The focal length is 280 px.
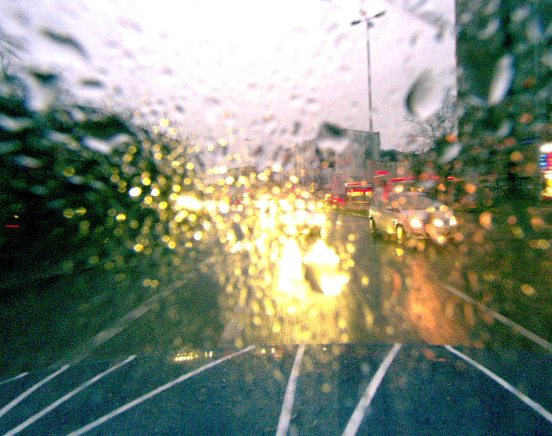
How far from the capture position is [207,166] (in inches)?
1651

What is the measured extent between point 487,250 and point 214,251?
9327 mm

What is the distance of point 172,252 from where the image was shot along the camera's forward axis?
1043 cm

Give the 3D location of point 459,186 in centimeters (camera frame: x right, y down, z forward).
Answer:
(1611, -273, 2317)

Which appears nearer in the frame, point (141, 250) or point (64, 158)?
point (64, 158)

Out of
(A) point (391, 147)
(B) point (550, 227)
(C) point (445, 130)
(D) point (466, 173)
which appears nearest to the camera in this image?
(B) point (550, 227)

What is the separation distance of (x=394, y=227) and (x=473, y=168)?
19624 millimetres

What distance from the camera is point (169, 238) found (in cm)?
1360

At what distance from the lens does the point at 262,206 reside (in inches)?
1784

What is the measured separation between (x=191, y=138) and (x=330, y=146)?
16.8 m

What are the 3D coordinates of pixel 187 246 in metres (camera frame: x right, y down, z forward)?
(-3.37, 1.09, 11.52)

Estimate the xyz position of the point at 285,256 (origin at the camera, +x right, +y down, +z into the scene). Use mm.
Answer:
(322, 1132, 8427)

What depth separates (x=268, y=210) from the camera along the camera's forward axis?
148ft

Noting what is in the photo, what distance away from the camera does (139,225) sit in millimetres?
18205

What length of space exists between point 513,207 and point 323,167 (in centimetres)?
1997

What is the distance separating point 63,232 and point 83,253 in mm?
1007

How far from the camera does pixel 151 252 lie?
35.3 ft

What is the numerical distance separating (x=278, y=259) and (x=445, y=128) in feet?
125

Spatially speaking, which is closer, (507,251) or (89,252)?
(507,251)

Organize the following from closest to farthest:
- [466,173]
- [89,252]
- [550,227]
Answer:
[550,227], [89,252], [466,173]

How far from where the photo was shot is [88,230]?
38.5ft

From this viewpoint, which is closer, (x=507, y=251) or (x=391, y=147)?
(x=507, y=251)

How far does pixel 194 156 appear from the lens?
3370 cm
